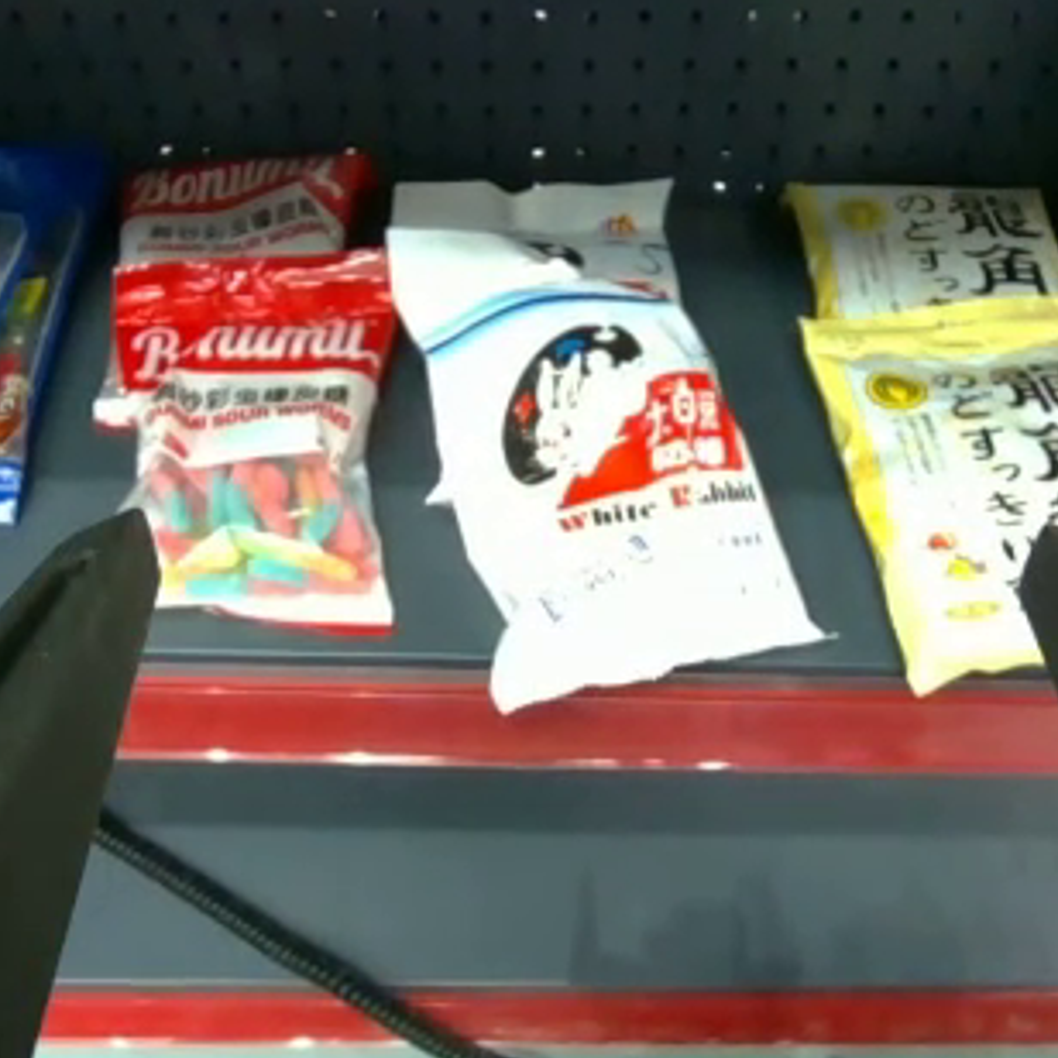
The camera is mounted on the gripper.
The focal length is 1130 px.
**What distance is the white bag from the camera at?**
450 millimetres

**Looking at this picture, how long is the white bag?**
178 millimetres

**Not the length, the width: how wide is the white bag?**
116 millimetres

